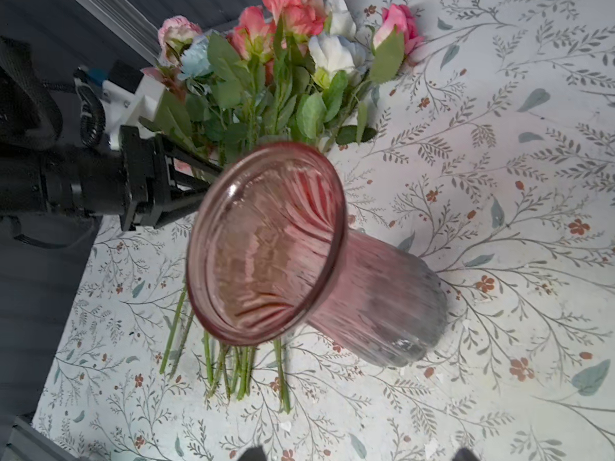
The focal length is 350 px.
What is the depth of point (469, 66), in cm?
39.2
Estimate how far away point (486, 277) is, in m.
0.327
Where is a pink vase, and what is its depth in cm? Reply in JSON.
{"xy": [282, 268], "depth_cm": 22.2}
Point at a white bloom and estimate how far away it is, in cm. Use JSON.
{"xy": [337, 53], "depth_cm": 40.3}
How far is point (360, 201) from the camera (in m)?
0.411
